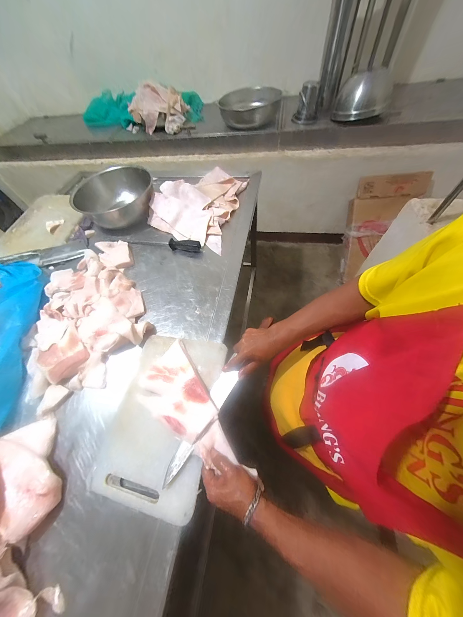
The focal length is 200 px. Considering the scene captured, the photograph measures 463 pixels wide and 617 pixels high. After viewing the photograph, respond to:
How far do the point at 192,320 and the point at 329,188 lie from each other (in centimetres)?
139.0

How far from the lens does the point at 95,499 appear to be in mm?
399

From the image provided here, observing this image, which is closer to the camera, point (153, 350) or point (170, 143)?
point (153, 350)

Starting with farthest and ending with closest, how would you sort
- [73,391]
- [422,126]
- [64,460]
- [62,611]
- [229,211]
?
[422,126]
[229,211]
[73,391]
[64,460]
[62,611]

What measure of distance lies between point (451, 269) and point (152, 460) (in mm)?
560

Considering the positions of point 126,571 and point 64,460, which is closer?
point 126,571

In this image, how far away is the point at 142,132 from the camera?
53.35 inches

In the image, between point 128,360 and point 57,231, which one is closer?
point 128,360

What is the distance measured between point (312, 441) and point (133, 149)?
1.902 m

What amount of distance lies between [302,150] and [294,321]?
1335mm

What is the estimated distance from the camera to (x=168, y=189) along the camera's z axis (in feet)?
2.644

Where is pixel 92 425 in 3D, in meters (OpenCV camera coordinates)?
(-0.332, 0.280, 0.470)

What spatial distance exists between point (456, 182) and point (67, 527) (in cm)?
215.0

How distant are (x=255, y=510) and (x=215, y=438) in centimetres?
12.7

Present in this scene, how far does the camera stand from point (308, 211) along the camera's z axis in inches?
59.93

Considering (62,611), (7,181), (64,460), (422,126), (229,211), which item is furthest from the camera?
(7,181)

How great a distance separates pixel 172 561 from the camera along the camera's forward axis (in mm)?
345

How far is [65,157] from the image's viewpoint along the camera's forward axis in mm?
1528

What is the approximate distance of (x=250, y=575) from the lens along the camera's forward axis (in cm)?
85.0

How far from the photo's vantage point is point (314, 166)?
125.2 cm

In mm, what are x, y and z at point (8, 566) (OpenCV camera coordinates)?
(-391, 451, 344)

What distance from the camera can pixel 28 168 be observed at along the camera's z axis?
147.8 centimetres

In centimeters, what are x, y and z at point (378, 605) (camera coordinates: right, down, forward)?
(16.9, 34.2, 22.6)
